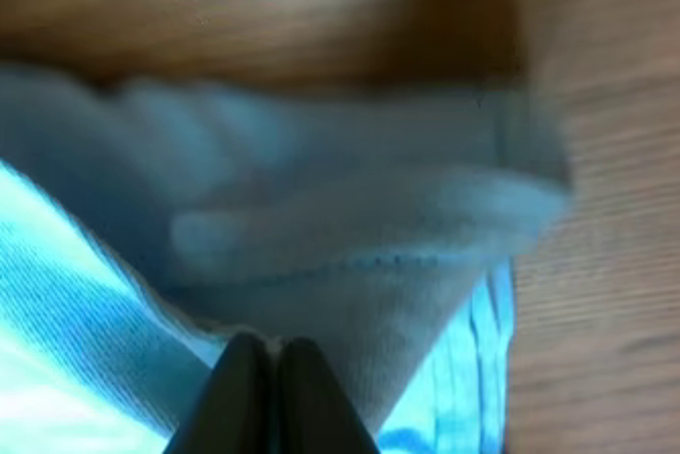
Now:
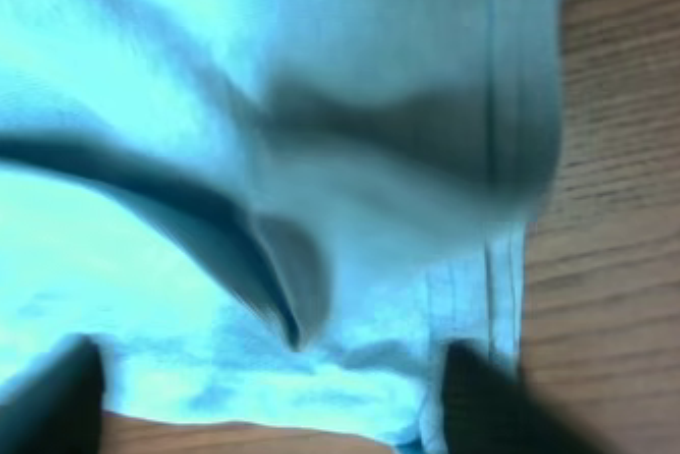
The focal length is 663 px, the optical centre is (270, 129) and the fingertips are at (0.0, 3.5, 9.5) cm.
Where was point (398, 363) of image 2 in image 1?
[412, 446]
